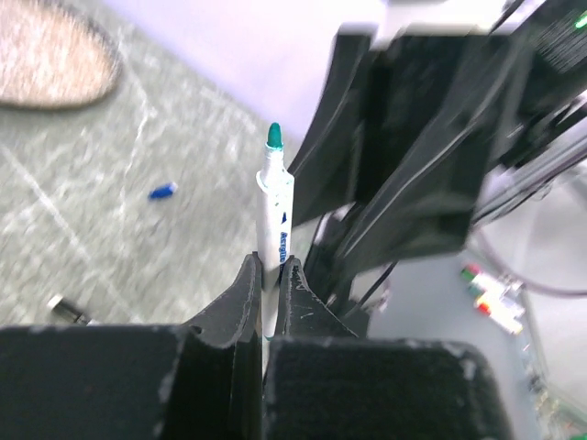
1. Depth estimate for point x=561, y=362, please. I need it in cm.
108.7 cm
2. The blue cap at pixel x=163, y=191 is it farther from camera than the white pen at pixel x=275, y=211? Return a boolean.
True
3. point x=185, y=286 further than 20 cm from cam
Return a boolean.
True
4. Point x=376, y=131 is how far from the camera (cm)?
20.3 cm
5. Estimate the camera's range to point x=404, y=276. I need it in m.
0.663 m
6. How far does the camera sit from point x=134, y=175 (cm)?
47.6 cm
